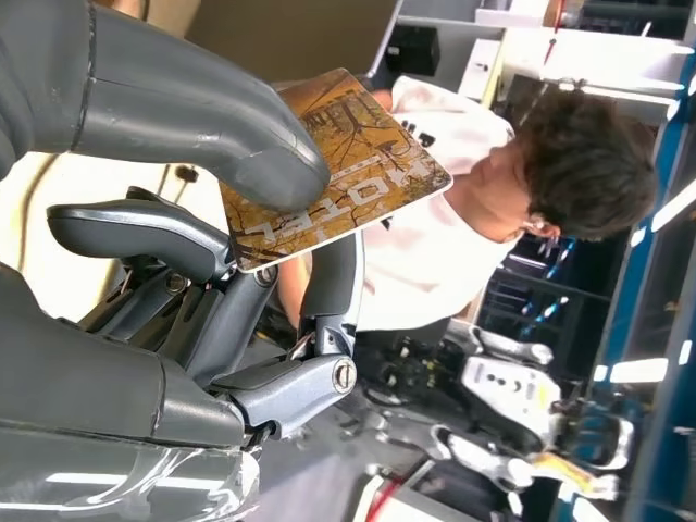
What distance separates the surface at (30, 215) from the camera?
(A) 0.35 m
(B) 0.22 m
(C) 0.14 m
A
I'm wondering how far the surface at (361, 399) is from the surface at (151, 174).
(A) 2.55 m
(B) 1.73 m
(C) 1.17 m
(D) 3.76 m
B
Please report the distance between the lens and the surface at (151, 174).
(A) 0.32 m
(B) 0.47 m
B
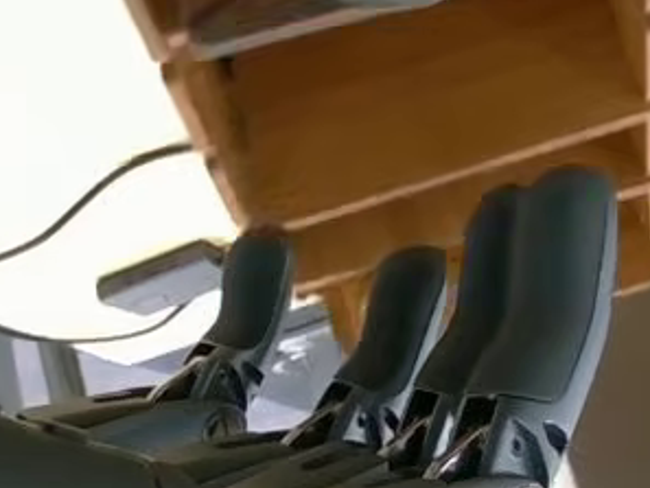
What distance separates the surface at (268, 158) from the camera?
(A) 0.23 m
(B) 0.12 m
A
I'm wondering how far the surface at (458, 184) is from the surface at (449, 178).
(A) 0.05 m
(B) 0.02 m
B
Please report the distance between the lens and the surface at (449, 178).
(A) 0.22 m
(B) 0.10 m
A
